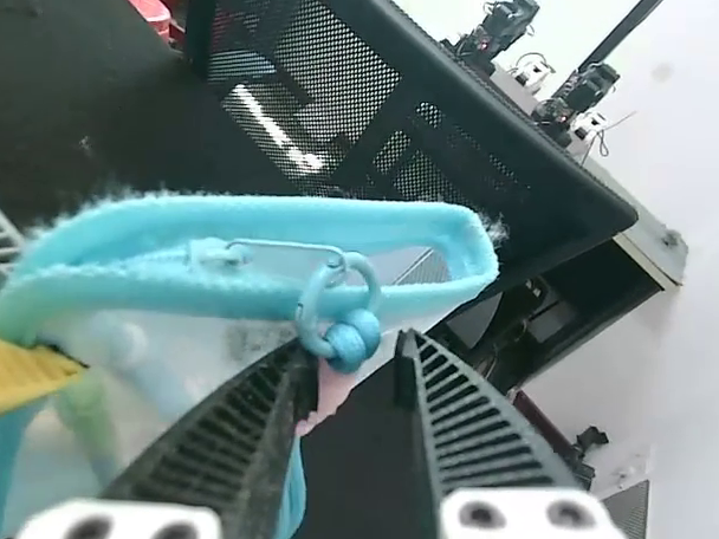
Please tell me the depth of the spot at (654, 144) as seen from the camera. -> 151.4 centimeters
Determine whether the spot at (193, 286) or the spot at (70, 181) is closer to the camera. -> The spot at (193, 286)
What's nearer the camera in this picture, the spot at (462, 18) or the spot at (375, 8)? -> The spot at (375, 8)
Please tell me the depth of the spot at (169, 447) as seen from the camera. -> 8.9 centimeters
